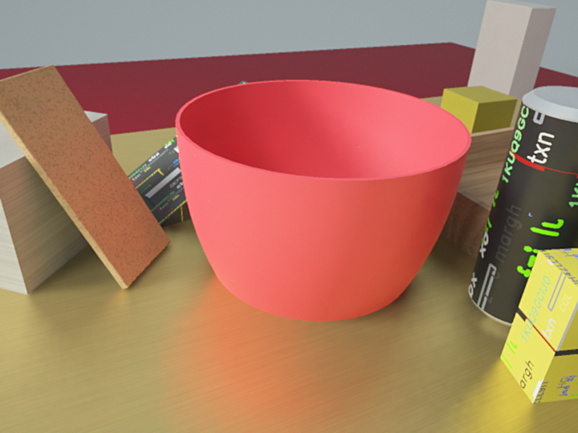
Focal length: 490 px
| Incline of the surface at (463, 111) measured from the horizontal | 90 deg |
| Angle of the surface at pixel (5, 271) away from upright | 0 deg |
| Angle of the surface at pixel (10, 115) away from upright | 31 deg |
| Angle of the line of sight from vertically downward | 60 deg |
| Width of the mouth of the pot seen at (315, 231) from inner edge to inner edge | 17 cm |
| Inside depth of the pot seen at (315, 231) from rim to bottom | 10 cm |
